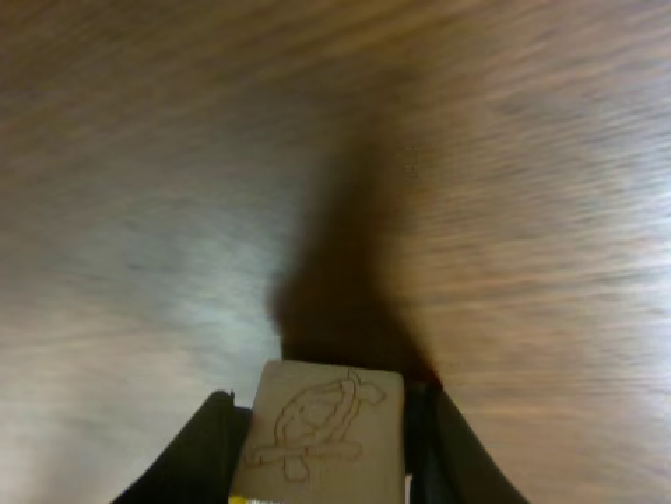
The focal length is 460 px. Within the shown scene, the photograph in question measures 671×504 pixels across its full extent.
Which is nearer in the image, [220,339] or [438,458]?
[438,458]

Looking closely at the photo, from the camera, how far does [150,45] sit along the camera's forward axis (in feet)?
0.218

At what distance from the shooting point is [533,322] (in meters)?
0.081

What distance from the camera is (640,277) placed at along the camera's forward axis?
2.81 inches

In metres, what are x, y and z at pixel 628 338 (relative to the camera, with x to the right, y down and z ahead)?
(0.048, 0.014, 0.078)

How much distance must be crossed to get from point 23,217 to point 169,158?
46mm

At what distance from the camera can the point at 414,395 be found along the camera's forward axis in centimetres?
8.8

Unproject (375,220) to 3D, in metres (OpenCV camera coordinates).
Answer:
(0.006, -0.005, 0.076)

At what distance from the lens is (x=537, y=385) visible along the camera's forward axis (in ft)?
0.295

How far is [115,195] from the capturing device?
0.282 feet

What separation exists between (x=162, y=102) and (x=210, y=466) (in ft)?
0.185

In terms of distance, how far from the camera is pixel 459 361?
0.298 ft

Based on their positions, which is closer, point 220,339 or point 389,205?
point 389,205

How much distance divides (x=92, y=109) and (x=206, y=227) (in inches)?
1.11

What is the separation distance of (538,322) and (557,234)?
0.060 ft

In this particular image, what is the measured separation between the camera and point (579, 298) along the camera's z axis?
0.076 m

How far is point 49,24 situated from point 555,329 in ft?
0.320

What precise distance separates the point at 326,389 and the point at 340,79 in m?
0.055

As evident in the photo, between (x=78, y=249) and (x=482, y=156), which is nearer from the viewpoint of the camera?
(x=482, y=156)

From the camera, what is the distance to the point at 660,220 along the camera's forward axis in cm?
6.5

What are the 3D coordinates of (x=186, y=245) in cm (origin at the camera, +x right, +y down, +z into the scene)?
(-3.0, -0.1, 9.0)
